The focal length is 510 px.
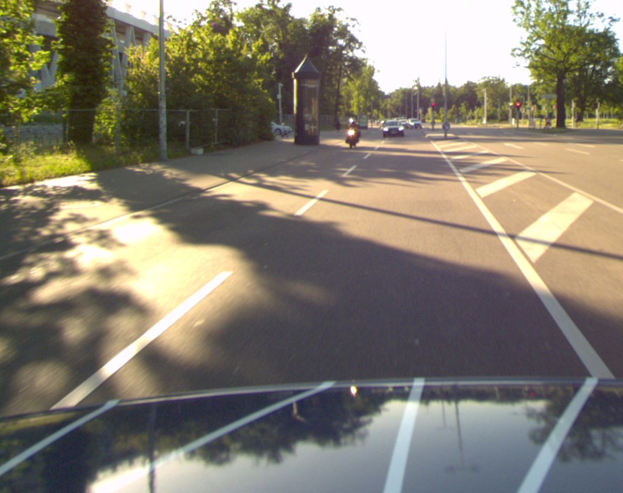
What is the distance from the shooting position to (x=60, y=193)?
13798 mm

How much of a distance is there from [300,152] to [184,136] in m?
5.37

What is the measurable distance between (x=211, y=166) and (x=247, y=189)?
21.4 ft

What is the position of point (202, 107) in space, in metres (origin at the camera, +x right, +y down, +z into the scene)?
(-5.04, -6.64, 25.23)

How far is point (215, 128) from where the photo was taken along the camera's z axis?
27.3 meters

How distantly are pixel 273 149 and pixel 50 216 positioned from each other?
17.6m

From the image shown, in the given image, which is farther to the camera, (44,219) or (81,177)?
(81,177)

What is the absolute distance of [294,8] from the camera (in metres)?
67.4

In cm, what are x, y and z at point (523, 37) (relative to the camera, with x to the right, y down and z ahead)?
(2158, -2078, 4632)

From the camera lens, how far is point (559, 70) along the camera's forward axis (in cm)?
4842

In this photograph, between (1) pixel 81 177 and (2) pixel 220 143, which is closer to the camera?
(1) pixel 81 177

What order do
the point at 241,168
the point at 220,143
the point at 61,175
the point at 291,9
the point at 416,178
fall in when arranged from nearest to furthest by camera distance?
1. the point at 416,178
2. the point at 61,175
3. the point at 241,168
4. the point at 220,143
5. the point at 291,9

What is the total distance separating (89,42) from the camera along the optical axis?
22.3 meters

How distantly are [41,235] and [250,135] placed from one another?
2396 centimetres

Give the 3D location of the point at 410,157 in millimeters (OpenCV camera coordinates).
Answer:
(4034, -3467, 20185)

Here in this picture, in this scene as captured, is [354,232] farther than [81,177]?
No

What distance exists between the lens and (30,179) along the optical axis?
15268mm

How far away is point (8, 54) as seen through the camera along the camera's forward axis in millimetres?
15327

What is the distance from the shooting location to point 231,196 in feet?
41.0

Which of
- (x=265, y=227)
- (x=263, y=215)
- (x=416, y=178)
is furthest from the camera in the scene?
(x=416, y=178)

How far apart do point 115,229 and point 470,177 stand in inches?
323

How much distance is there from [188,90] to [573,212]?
2339 cm

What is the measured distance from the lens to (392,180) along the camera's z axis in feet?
44.2
